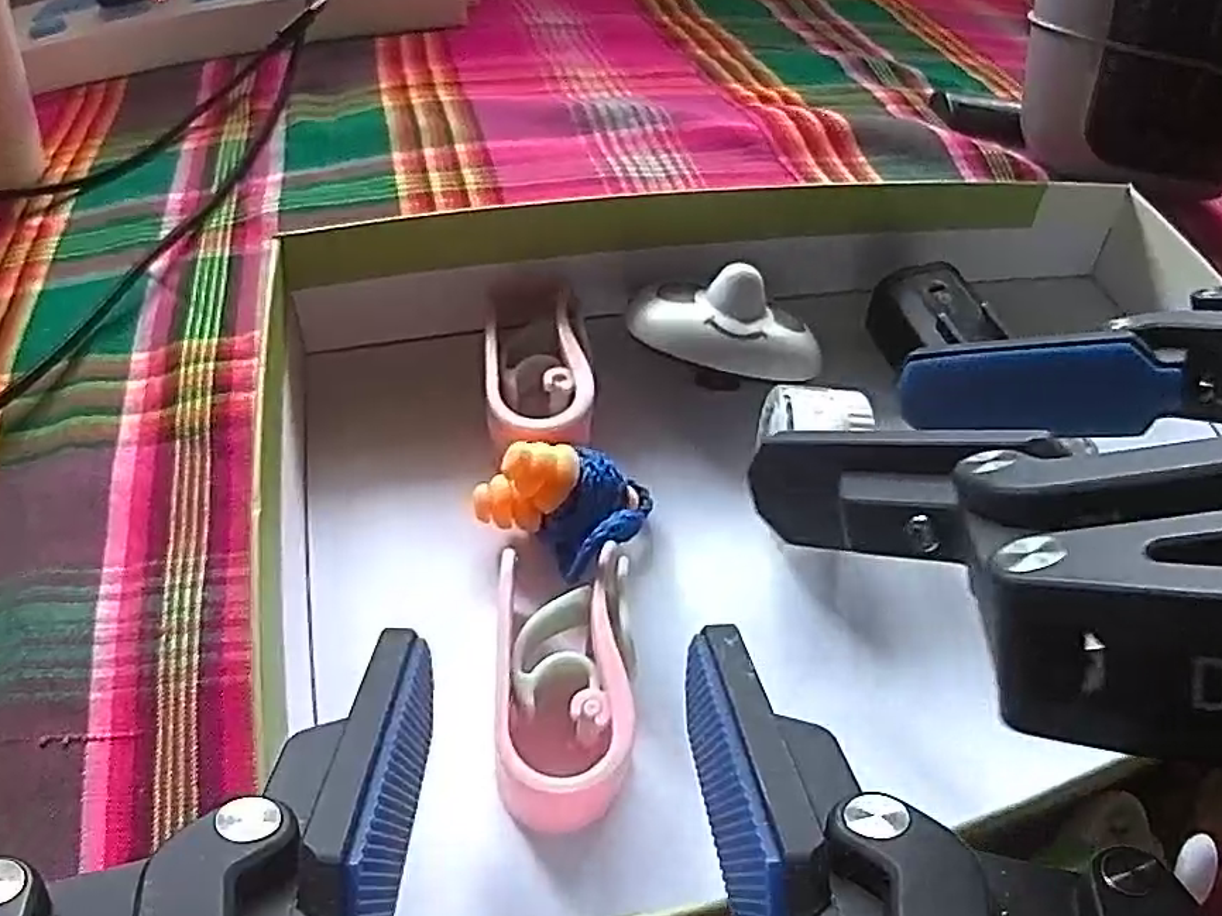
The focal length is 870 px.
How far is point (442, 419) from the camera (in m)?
0.188
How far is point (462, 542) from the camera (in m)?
0.167
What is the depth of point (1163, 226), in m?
0.201
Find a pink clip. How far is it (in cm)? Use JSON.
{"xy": [560, 709], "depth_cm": 12.9}
